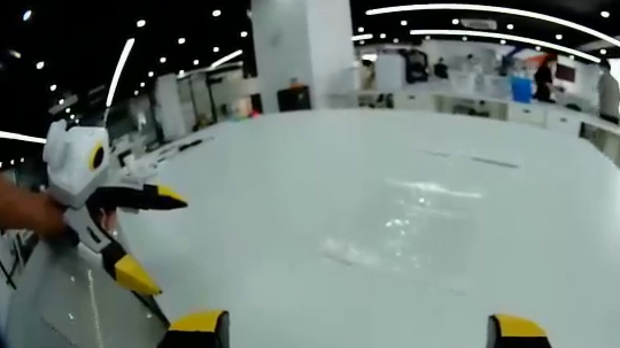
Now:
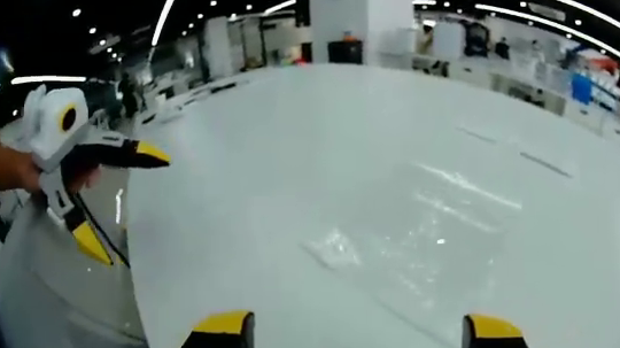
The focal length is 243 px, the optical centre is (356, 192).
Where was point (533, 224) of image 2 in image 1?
[497, 212]
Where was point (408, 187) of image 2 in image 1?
[379, 206]
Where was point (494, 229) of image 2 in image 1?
[463, 223]
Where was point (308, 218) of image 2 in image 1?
[297, 247]
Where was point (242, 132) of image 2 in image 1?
[213, 184]
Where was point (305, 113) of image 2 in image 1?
[269, 159]
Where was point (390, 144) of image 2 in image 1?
[355, 174]
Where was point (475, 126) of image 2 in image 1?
[428, 145]
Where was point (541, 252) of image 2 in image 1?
[510, 231]
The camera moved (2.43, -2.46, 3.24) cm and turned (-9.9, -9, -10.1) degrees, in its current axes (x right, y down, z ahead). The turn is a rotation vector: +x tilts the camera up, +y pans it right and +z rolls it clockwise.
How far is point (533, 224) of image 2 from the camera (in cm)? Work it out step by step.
Same point in image 1: (497, 212)
Lens distortion: too large to triangulate
Depth ≈ 26.7 cm
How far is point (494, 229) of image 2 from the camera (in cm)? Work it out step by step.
Same point in image 1: (463, 223)
Lens distortion: too large to triangulate
Depth ≈ 26.6 cm
